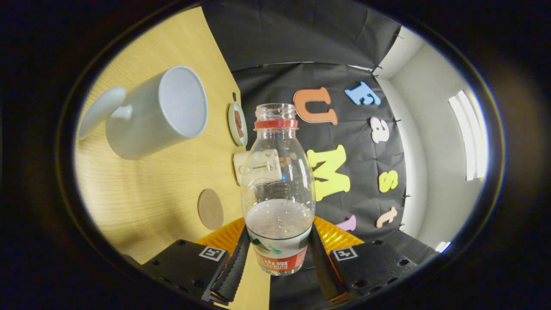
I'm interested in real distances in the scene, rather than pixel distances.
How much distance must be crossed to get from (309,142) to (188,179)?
730 mm

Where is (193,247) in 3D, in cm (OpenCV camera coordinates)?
(-5.6, 6.5, 6.1)

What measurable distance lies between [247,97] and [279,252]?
0.938 metres

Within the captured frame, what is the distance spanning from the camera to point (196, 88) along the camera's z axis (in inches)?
4.57

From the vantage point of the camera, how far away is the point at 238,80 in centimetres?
82.4

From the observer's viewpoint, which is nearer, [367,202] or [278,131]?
[278,131]

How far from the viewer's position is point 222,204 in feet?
1.066

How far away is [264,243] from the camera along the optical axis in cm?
9.3

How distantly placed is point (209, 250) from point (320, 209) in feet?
2.859

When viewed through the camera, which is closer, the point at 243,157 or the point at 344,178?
the point at 243,157

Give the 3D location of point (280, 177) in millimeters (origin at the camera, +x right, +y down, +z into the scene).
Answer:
(0, 12, 90)

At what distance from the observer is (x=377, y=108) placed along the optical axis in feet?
3.318

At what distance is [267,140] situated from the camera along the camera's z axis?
0.094 m

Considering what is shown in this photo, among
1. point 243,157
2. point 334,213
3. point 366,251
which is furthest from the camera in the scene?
point 334,213

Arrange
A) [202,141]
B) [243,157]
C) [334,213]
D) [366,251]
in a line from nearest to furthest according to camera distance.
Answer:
[366,251] → [202,141] → [243,157] → [334,213]

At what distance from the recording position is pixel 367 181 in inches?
36.09

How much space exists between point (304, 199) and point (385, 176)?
1.249 metres

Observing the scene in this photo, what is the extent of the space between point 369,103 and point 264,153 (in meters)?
1.363

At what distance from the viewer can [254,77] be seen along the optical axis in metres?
0.838

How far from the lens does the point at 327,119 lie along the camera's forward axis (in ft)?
2.910

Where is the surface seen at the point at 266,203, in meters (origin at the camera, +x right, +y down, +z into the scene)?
(-0.009, 0.034, 0.091)

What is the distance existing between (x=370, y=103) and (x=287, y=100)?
2.681ft

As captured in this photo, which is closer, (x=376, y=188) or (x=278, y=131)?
(x=278, y=131)
